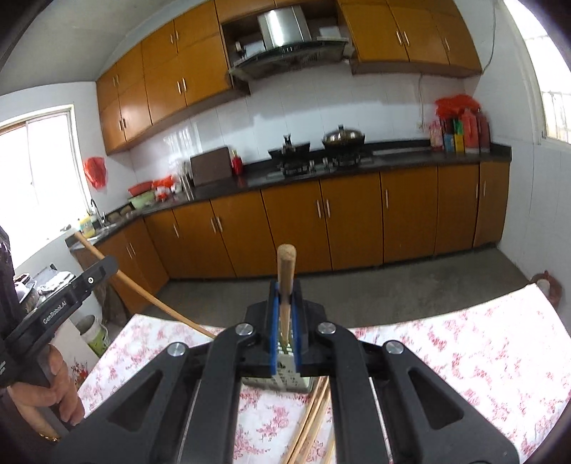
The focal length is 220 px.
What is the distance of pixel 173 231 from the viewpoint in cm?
162.2

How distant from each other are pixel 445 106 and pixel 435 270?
4.326ft

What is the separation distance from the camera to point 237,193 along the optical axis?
1.39 metres

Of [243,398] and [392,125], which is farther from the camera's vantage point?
[392,125]

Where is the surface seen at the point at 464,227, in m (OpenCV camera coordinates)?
(1.296, -0.043, 1.190)

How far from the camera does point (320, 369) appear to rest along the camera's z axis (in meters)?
0.07

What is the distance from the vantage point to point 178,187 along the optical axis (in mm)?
1969

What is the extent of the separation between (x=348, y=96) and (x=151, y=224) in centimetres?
194.8

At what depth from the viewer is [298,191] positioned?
4.336ft

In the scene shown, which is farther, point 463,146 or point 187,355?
point 463,146

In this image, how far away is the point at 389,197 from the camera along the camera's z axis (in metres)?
1.23

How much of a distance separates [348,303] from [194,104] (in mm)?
1788

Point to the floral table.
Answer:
[482,349]

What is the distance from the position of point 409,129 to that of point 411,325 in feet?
5.63

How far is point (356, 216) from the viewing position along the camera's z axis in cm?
132.8

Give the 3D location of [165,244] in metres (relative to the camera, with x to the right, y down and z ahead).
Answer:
(-1.026, 0.100, 1.700)

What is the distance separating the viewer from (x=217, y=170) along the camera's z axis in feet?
6.09

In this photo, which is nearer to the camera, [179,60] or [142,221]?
[179,60]
